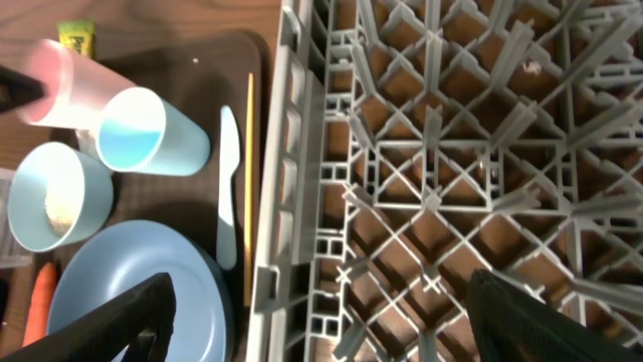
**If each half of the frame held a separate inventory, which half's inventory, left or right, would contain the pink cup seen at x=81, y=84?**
Left

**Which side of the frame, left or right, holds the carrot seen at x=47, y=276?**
Left

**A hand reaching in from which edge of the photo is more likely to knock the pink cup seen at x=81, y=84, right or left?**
Left

